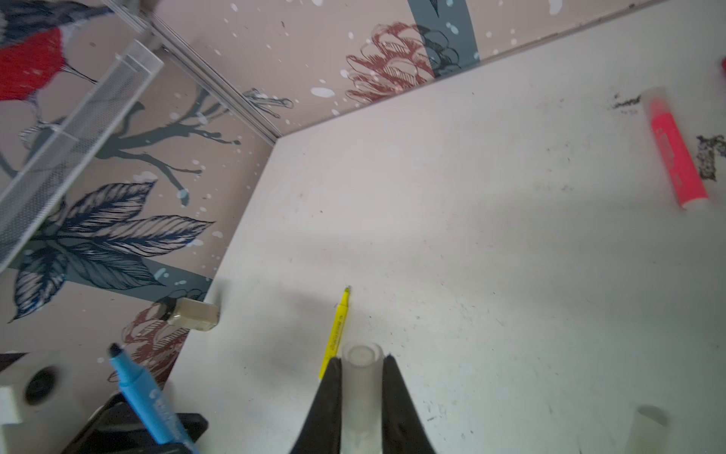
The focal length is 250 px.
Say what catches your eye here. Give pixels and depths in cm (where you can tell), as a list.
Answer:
- pink-red pen (674,154)
- translucent pen cap (362,379): 8.6 cm

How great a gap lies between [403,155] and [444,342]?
29.2 centimetres

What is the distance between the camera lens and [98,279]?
54.6 cm

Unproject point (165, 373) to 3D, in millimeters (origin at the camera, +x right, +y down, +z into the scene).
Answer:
(-488, 349, 633)

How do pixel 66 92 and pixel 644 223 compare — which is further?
pixel 66 92

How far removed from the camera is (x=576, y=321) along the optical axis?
0.767ft

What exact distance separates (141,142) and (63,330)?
399 millimetres

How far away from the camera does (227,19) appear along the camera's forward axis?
557 millimetres

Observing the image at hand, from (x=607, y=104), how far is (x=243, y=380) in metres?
0.644

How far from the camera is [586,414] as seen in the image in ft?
0.678

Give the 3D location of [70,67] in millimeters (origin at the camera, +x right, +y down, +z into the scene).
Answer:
(-592, -296, 516)

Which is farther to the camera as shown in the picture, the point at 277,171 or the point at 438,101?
the point at 277,171

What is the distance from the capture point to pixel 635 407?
0.194 m

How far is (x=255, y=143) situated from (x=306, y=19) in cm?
40.9

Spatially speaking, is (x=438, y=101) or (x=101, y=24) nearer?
(x=438, y=101)

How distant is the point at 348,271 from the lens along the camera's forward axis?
0.414 m

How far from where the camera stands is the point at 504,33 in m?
0.429

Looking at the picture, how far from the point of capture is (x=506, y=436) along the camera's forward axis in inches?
8.97
